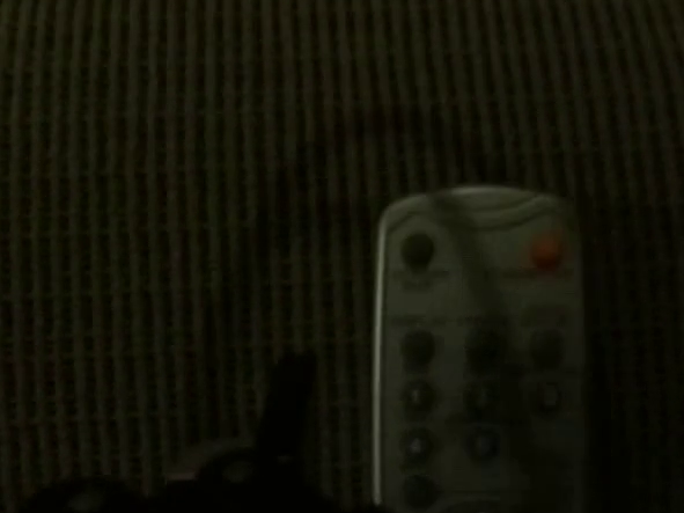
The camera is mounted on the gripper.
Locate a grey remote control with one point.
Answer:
[479, 325]
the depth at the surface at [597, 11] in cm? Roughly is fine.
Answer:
22 centimeters.
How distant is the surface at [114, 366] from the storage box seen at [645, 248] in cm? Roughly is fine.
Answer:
I'd need a view that shows the storage box, and this one doesn't.
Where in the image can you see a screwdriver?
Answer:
This image doesn't seem to have a screwdriver in it.
